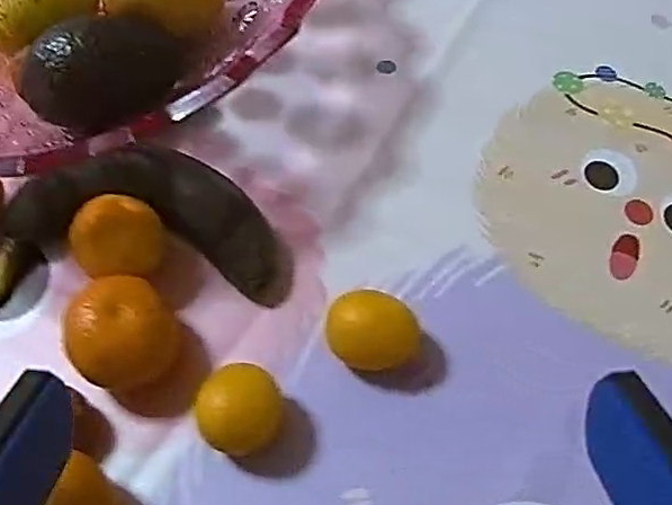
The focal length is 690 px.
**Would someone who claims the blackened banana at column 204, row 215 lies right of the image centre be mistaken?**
yes

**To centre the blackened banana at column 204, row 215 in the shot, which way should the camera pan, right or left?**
left

